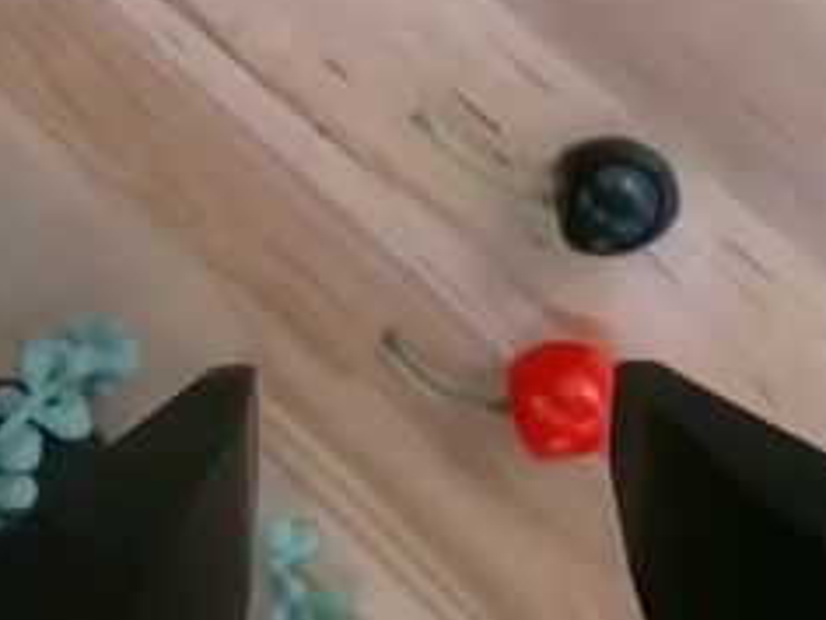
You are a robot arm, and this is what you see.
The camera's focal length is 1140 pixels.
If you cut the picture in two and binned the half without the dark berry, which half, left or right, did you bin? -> left
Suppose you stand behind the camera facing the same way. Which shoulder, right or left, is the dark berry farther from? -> left
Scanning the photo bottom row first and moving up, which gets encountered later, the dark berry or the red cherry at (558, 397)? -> the dark berry
